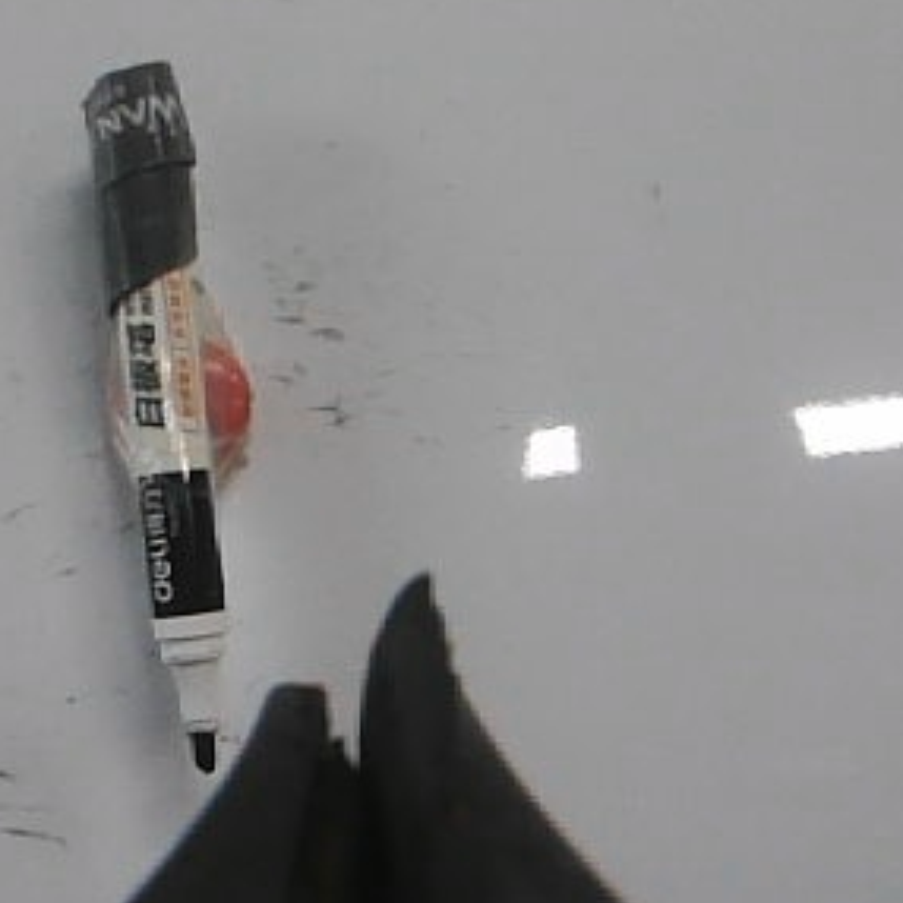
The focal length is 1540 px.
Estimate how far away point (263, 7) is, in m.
0.338
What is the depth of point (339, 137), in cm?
33.4
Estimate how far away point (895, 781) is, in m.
0.313
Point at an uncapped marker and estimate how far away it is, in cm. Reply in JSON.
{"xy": [165, 459], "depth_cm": 30.2}
